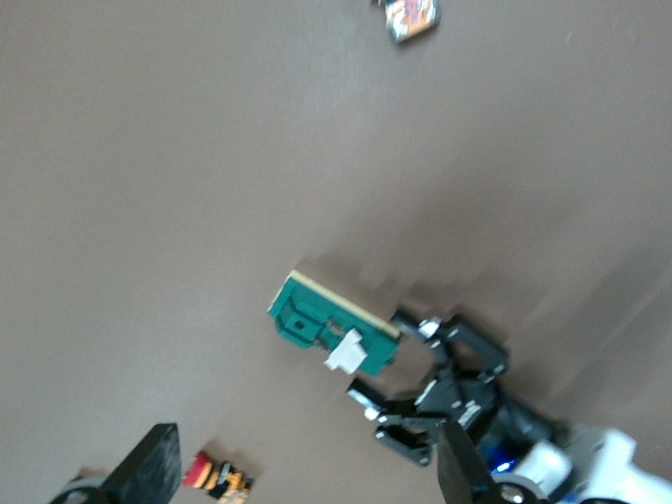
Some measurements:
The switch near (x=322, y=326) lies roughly 22.1 cm from the fingertips.
